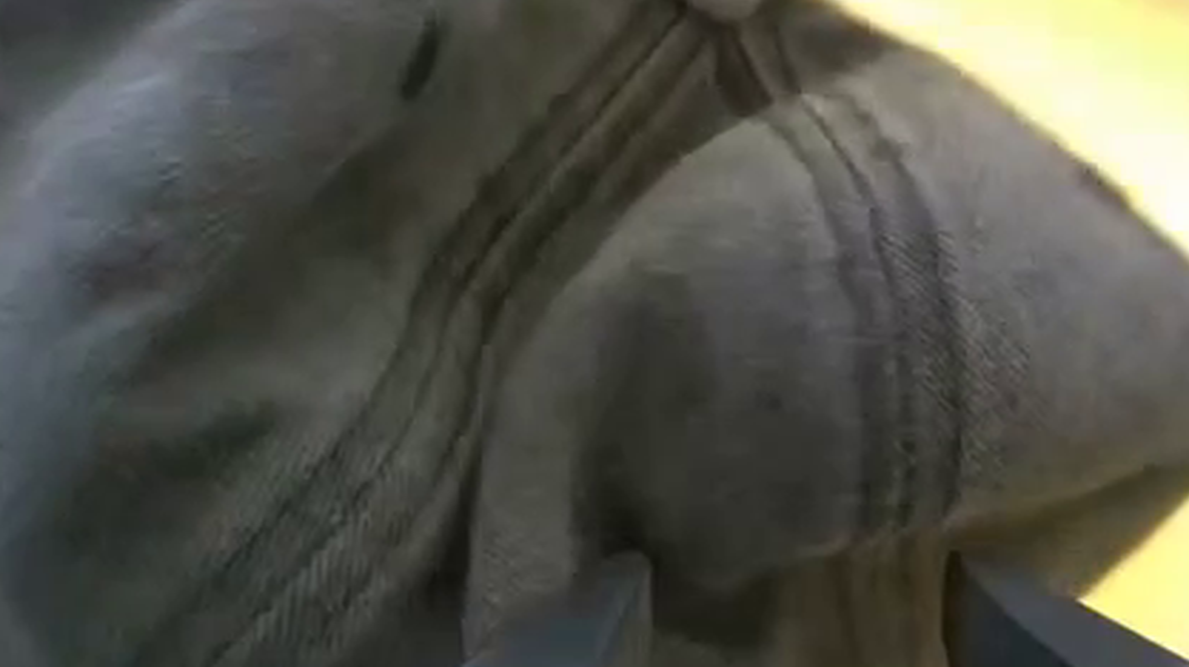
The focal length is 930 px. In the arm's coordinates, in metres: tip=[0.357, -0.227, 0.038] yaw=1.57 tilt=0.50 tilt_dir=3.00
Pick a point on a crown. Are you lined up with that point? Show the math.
Crown: at (802, 363)
Where the gripper would land: (809, 606)
Offset right in the picture ≈ -0.004 m
Offset up in the picture ≈ 0.027 m
Picture right, in the arm's axes = (cos(yaw), sin(yaw)) = (cos(1.57), sin(1.57)) = (0.001, 1.000)
Picture up, in the arm's axes = (-sin(yaw), cos(yaw)) = (-1.000, 0.001)
Move = offset right · picture right + offset up · picture up = -0.004 · (0.001, 1.000) + 0.027 · (-1.000, 0.001) = (-0.027, -0.004) m
Target = tip + move = (0.357, -0.227) + (-0.027, -0.004) = (0.330, -0.231) m
Distance to move = √((-0.027)² + (-0.004)²) = 0.027 m
Lined up (within 0.02 m)? 0.027 ≥ 0.02, so no
